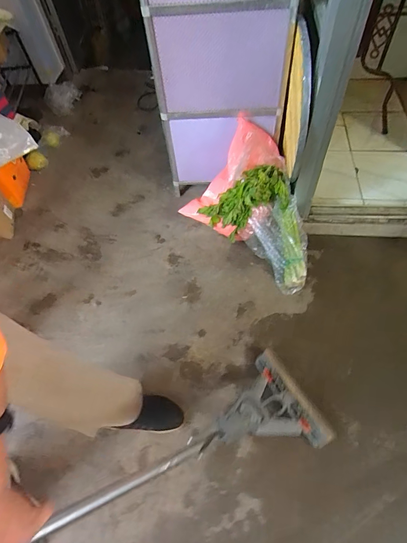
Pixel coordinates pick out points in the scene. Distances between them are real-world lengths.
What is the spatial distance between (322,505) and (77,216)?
4.330 feet

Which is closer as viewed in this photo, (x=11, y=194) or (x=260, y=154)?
(x=260, y=154)

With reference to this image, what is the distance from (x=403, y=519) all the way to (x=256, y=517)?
35.6cm

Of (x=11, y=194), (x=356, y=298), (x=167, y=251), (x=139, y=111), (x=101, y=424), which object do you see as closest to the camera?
(x=101, y=424)

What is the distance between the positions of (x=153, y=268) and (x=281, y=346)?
0.543 m

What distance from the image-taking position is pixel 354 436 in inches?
35.94

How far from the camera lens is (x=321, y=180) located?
1.353 m

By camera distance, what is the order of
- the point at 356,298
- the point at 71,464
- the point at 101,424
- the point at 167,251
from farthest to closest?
the point at 167,251
the point at 356,298
the point at 71,464
the point at 101,424

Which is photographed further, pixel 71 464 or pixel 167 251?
pixel 167 251

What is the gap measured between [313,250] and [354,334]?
1.117 feet

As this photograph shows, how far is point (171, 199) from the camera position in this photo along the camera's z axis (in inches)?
56.70

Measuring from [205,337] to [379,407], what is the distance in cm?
55.1

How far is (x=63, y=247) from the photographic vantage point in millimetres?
1343

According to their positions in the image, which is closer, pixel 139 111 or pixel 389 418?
pixel 389 418

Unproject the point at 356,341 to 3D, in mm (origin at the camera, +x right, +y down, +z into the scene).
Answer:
(501, 228, 1083)

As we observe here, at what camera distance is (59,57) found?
6.224 ft

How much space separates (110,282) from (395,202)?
1.148m

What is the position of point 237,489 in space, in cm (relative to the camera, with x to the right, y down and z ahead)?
(8.7, 56.5, 85.7)

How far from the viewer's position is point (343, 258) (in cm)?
123.5

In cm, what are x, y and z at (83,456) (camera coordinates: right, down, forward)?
(-33.7, 51.9, 93.0)

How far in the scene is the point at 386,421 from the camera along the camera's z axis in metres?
0.937

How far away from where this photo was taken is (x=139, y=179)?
4.969 ft

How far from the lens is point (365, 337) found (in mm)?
1086
